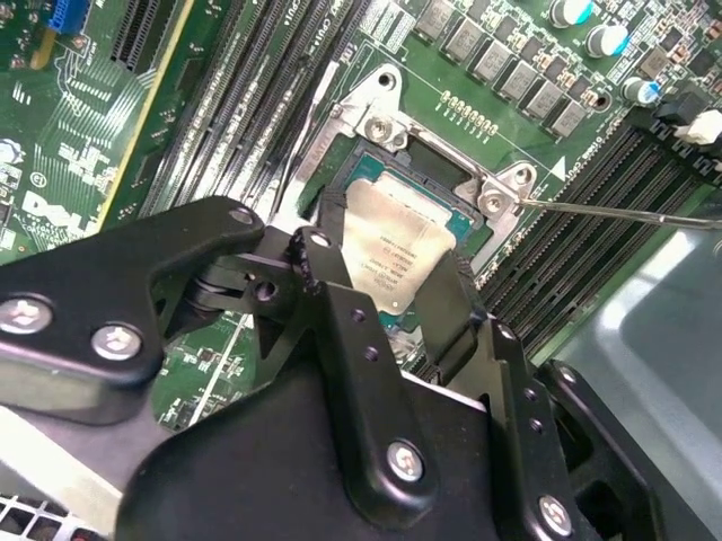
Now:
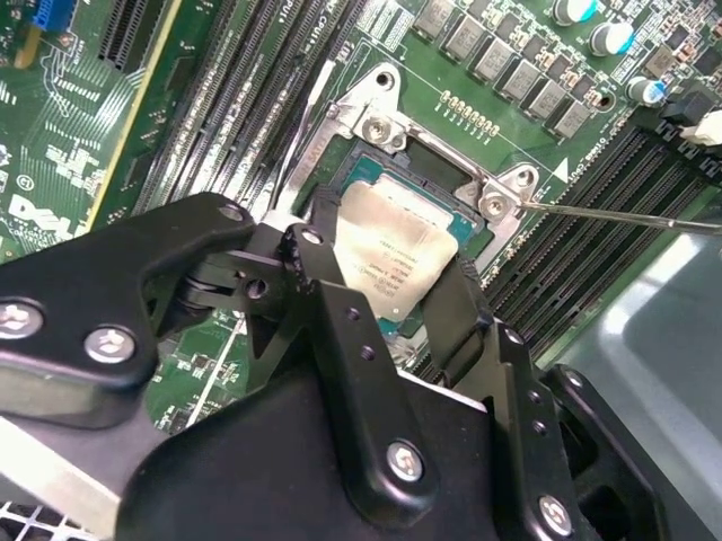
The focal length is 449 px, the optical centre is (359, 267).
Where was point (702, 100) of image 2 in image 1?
[695, 101]
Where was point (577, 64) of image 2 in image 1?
[573, 65]
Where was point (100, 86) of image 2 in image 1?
[112, 86]
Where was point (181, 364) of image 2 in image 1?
[187, 358]
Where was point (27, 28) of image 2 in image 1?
[43, 31]
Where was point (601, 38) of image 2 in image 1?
[597, 40]
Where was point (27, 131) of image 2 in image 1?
[41, 129]
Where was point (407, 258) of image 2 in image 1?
[407, 253]
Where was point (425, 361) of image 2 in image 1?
[424, 356]
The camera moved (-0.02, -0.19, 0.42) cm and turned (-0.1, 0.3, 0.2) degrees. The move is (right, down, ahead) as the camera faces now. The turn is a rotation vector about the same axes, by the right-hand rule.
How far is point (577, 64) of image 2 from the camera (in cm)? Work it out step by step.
In image 1: (573, 65)
Lens distortion: small
With the camera's turn undone = (573, 65) rotated by (0.1, -0.3, -0.2) degrees = (570, 64)
Parallax in x = 570 - 577 = -7 px, too small to triangulate
Depth ≈ 13.5 cm
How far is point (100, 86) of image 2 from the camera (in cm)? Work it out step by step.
In image 1: (112, 86)
Lens distortion: small
With the camera's turn undone = (112, 86) rotated by (0.1, -0.3, -0.2) degrees = (108, 85)
Parallax in x = 108 - 100 = 8 px, too small to triangulate
Depth ≈ 13.4 cm
